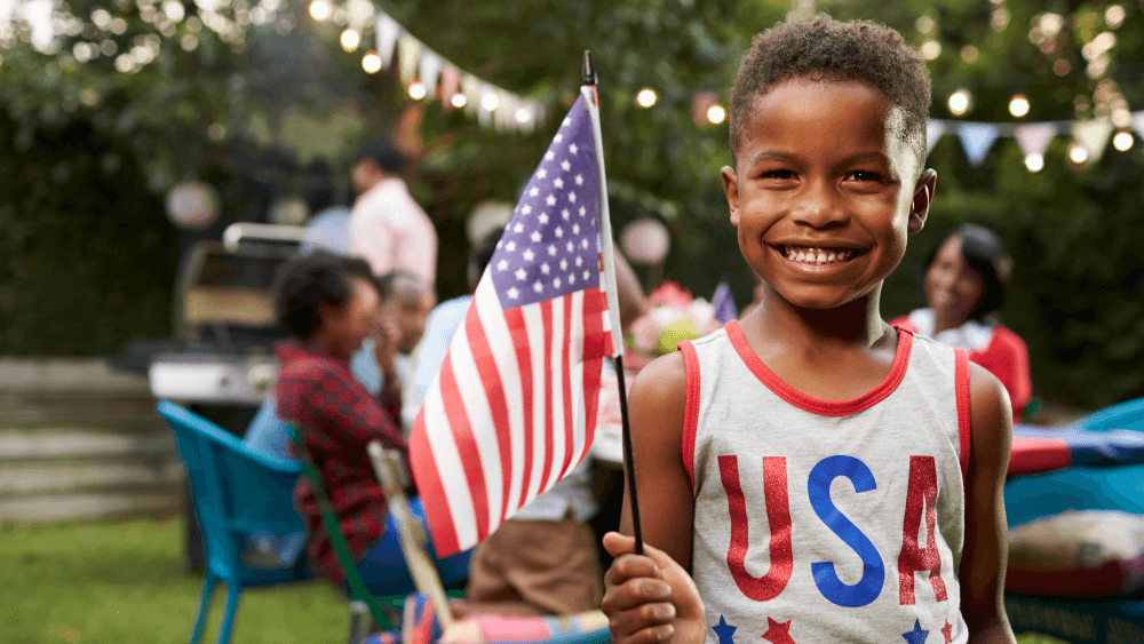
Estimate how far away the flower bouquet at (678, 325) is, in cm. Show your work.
Edges: (626, 347), (730, 293)
True span ≈ 38.7 cm
Span in pixels = √((730 - 626)² + (347 - 293)²) = 117 px
Focal length ≈ 900 px
Depth = focal length × true span / span in pixels = 900 × 38.7 / 117 = 297.7 cm
